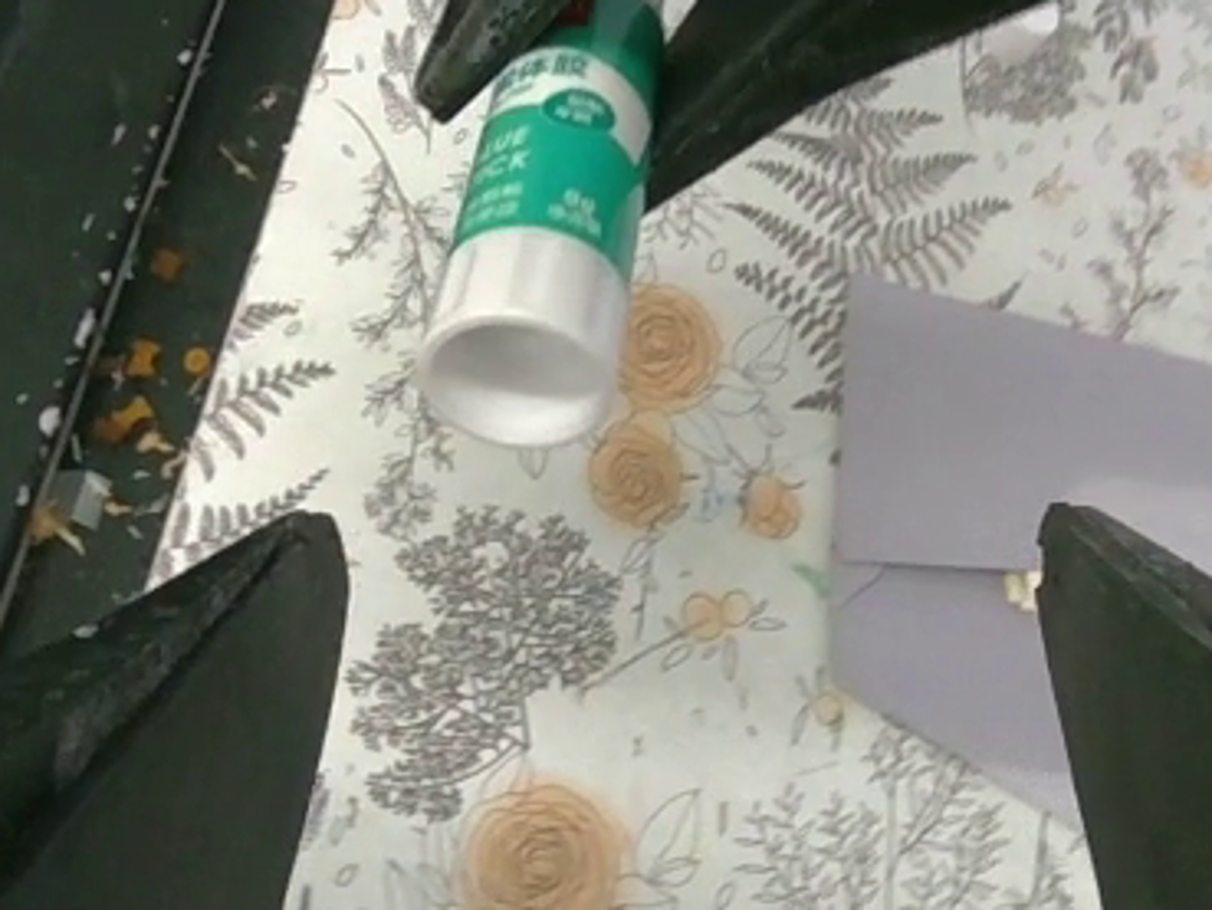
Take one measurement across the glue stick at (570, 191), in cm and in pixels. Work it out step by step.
Physical size ≈ 1.8 cm
Endpoints: (470, 176), (642, 203)
Size in the image = √((642 - 470)² + (203 - 176)²) = 174 px
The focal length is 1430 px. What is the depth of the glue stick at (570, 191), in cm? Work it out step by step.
Depth = focal length · physical size / size in the image = 1430 · 1.8 / 174 = 14.8 cm
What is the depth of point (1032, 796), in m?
0.393
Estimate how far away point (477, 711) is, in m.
0.355
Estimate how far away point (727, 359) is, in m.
0.417
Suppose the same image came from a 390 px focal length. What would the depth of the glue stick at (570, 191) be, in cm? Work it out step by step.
Depth = focal length · physical size / size in the image = 390 · 1.8 / 174 = 4.0 cm
